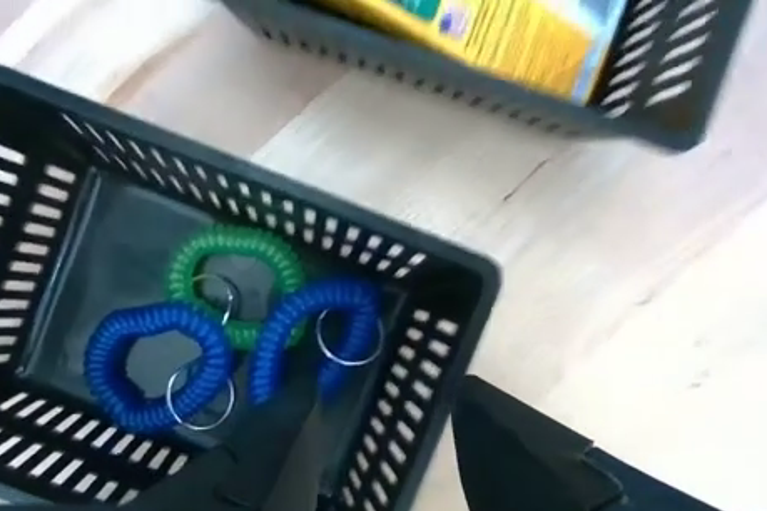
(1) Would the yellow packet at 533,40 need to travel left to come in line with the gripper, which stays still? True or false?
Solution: True.
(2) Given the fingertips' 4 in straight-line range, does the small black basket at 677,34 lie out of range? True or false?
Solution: True.
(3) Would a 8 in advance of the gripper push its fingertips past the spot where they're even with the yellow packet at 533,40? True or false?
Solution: True.
